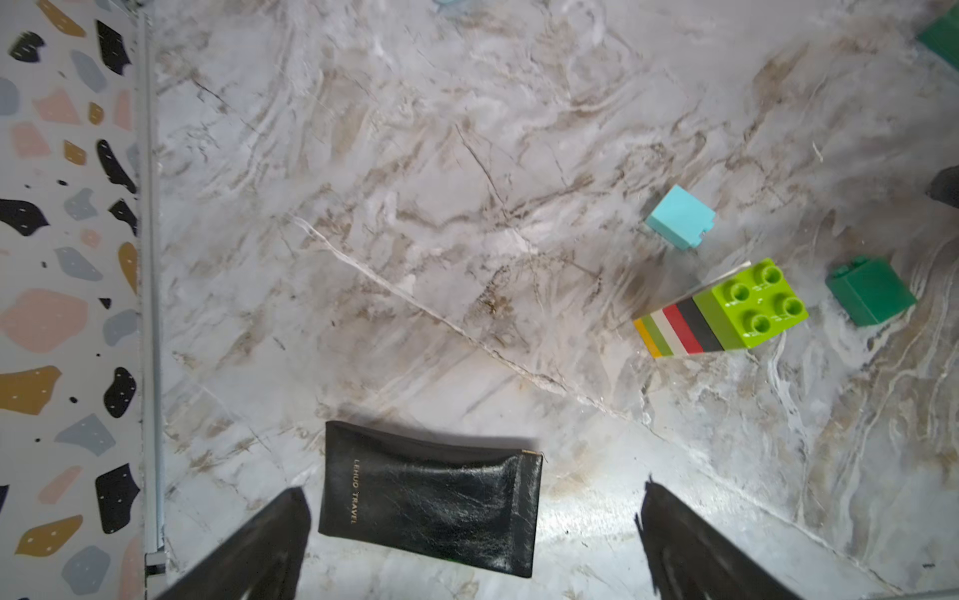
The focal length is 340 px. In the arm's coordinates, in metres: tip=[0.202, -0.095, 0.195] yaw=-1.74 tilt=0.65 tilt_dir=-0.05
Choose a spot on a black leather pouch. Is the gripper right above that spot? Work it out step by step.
Black leather pouch: pixel (431, 499)
Going straight down, the gripper lands at: (494, 419)
Error right in the image ≈ -0.050 m
Error up in the image ≈ -0.054 m
Image right, in the arm's axes = (cos(yaw), sin(yaw)) = (cos(-1.74), sin(-1.74)) = (-0.168, -0.986)
Image up, in the arm's axes = (-sin(yaw), cos(yaw)) = (0.986, -0.168)
Move = error right × image right + error up × image up = -0.050 × (-0.168, -0.986) + (-0.054) × (0.986, -0.168) = (-0.045, 0.058) m
New position = tip + move = (0.202, -0.095) + (-0.045, 0.058) = (0.157, -0.037) m
Distance to move = √((-0.045)² + 0.058²) = 0.073 m
Lined up (within 0.02 m)? 0.073 ≥ 0.02, so no
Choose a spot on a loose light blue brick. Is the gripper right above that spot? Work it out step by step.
Loose light blue brick: pixel (680, 216)
Going straight down, the gripper lands at: (494, 419)
Error right in the image ≈ 0.155 m
Error up in the image ≈ 0.153 m
Image right, in the arm's axes = (cos(yaw), sin(yaw)) = (cos(-1.74), sin(-1.74)) = (-0.168, -0.986)
Image up, in the arm's axes = (-sin(yaw), cos(yaw)) = (0.986, -0.168)
Move = error right × image right + error up × image up = 0.155 × (-0.168, -0.986) + 0.153 × (0.986, -0.168) = (0.125, -0.179) m
New position = tip + move = (0.202, -0.095) + (0.125, -0.179) = (0.327, -0.274) m
Distance to move = √(0.125² + (-0.179)²) = 0.218 m
Lined up (within 0.02 m)? 0.218 ≥ 0.02, so no
